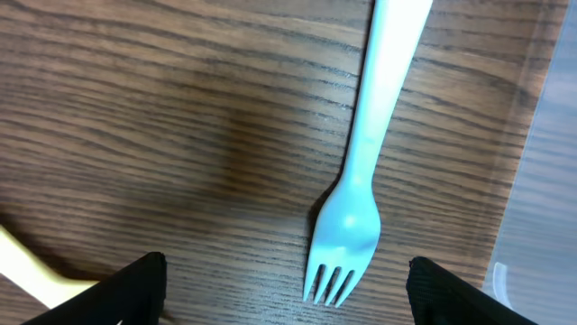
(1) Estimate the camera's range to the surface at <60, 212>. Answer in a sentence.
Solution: In this image, the depth of the surface at <60, 212> is roughly 119 millimetres.
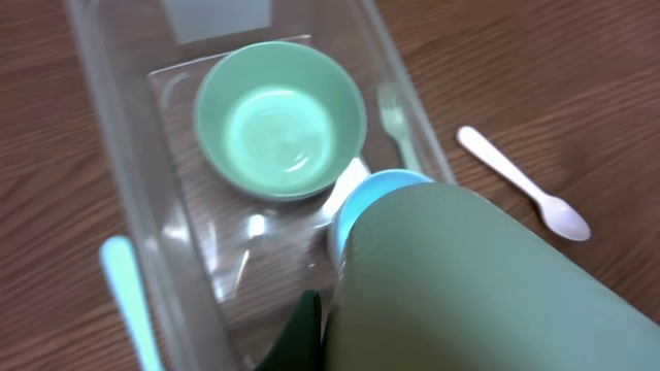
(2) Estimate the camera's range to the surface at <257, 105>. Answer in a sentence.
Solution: In this image, the depth of the surface at <257, 105> is roughly 284 millimetres.
